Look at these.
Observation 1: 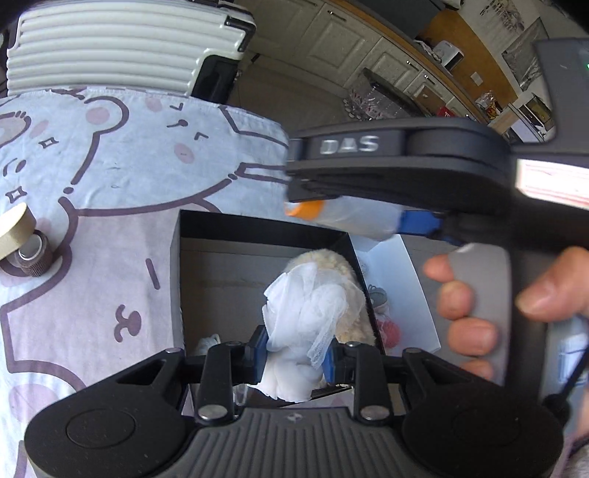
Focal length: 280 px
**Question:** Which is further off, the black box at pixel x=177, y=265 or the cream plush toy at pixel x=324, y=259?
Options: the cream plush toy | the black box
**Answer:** the cream plush toy

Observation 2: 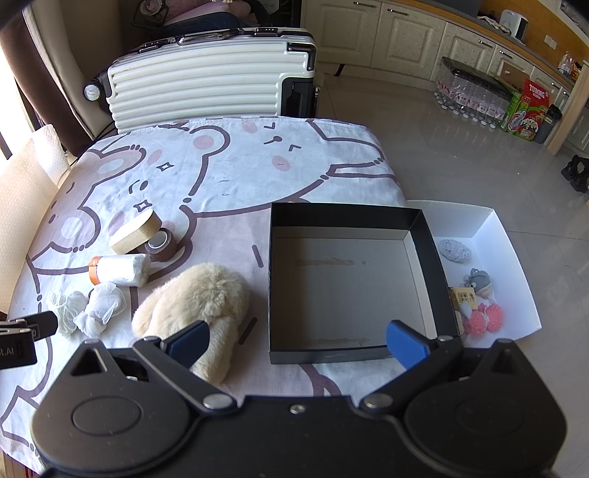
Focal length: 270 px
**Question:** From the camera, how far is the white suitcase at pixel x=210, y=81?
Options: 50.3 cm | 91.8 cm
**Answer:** 50.3 cm

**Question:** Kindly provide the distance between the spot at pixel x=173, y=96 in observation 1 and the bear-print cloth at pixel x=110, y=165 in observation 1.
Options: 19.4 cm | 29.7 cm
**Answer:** 19.4 cm

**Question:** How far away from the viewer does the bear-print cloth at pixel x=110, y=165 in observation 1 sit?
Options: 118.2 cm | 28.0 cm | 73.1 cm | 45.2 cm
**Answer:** 28.0 cm

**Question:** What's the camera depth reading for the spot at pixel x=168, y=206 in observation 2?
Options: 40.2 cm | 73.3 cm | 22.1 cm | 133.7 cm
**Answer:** 40.2 cm

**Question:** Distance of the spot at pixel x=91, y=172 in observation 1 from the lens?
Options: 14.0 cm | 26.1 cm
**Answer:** 26.1 cm

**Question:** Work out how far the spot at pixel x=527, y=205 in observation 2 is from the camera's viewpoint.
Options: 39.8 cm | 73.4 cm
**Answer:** 73.4 cm

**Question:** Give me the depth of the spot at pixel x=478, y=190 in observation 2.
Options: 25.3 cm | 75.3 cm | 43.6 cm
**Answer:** 75.3 cm

